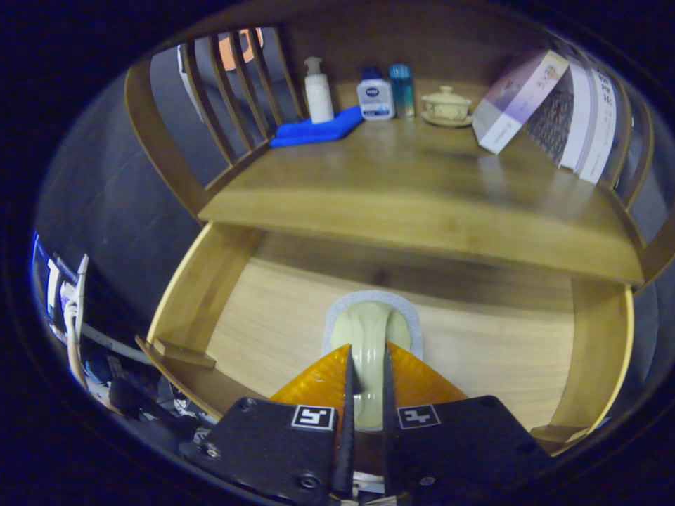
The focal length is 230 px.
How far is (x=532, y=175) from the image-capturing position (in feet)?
0.566

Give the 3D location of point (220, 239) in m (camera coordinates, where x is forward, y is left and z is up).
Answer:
(0.299, 0.173, 0.022)

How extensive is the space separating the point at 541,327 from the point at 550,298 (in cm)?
5.0

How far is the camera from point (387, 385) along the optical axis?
0.284 feet

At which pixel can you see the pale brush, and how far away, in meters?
(369,334), 0.139 meters

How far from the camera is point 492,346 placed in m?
0.194

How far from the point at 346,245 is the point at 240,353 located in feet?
0.805

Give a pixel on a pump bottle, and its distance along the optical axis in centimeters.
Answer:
[318,92], 32.0 centimeters

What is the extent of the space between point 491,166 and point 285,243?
0.324 m

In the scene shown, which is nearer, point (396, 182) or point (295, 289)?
point (396, 182)

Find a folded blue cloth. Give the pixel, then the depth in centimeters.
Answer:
[316, 130], 31.6 centimeters

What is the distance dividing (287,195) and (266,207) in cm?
2.7

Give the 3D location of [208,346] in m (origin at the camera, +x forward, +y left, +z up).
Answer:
(0.296, 0.220, -0.170)

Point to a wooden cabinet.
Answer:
[407, 204]

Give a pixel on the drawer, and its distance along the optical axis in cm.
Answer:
(210, 281), 29.7 cm

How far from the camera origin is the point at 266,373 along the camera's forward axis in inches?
9.94

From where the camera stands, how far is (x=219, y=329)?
0.308 meters

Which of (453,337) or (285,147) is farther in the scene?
(285,147)

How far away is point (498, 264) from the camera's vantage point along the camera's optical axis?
0.438 feet

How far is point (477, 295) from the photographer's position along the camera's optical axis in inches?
9.26

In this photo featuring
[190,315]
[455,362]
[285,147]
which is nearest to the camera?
[455,362]

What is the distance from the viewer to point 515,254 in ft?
0.411

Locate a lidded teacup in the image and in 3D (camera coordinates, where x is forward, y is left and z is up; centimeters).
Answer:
(446, 105), at (23.9, -15.1, 25.9)
